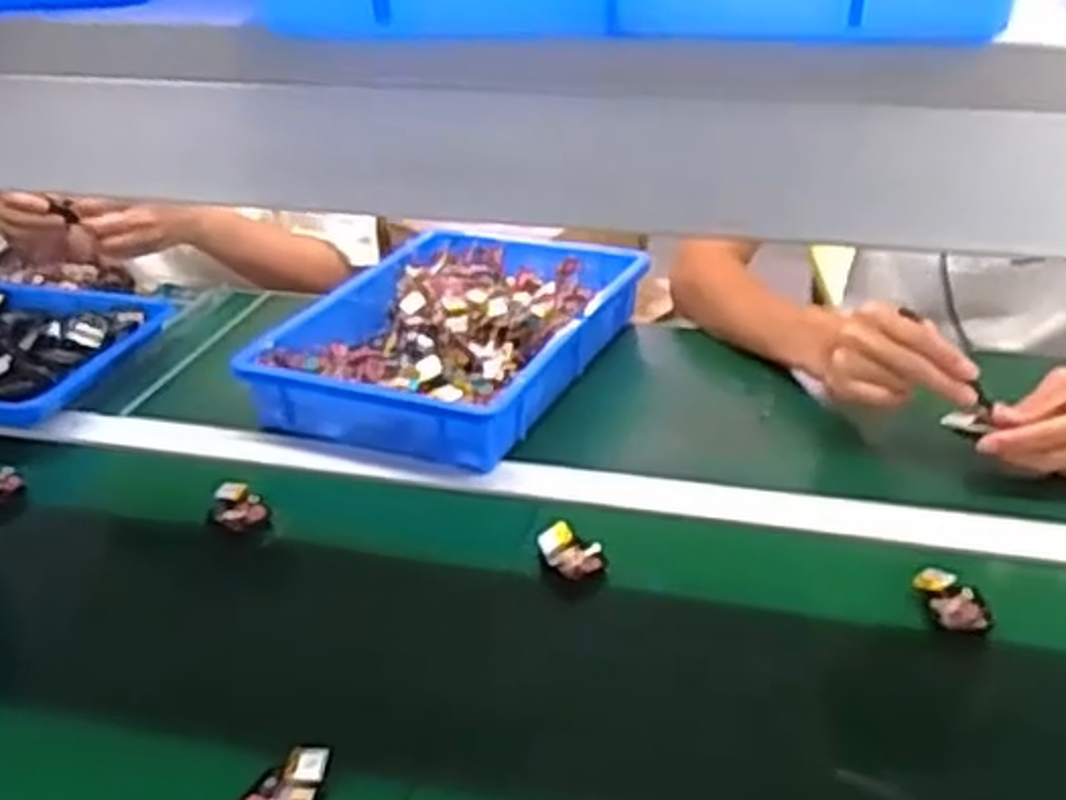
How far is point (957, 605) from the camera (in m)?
0.76
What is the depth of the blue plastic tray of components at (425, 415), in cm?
108.4
